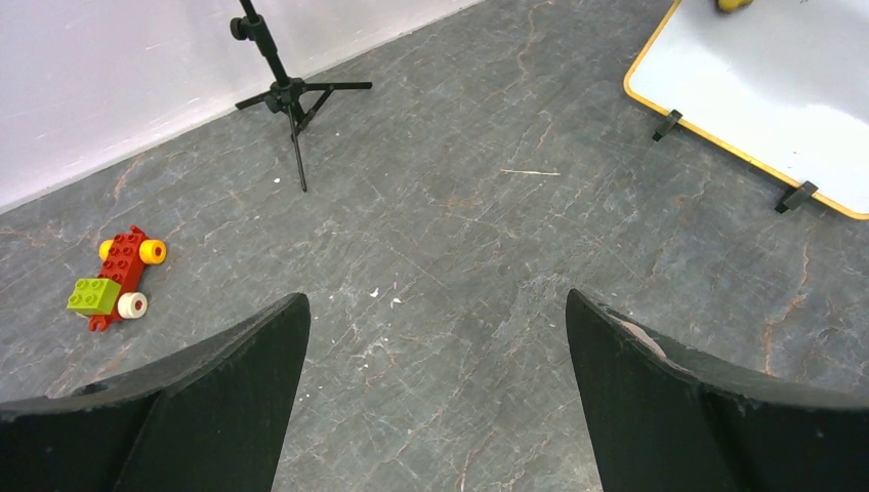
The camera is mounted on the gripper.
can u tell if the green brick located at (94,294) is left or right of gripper I'd say left.
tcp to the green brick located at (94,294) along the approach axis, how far 16.0 cm from the fingertips.
